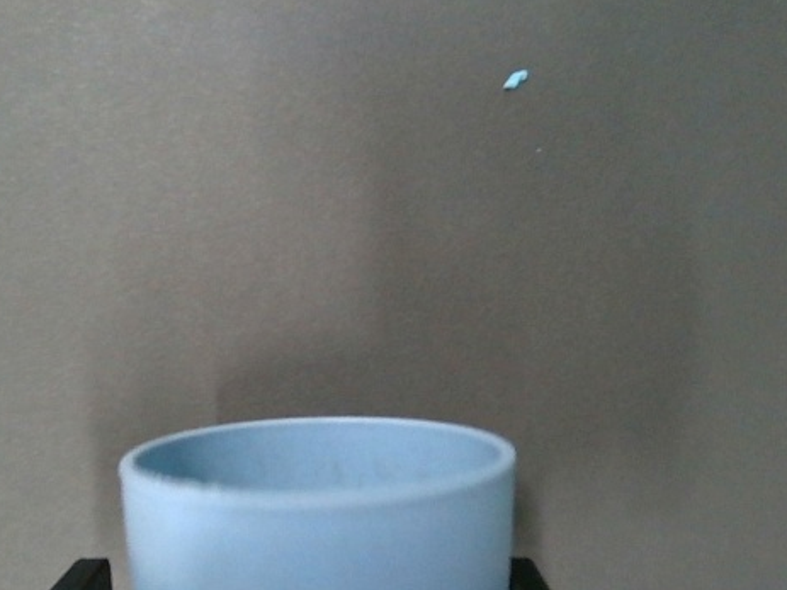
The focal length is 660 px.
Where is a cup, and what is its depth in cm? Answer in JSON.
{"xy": [322, 558], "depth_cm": 10.6}
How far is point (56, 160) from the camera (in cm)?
17.9
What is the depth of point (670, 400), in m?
0.175
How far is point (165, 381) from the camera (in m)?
0.175
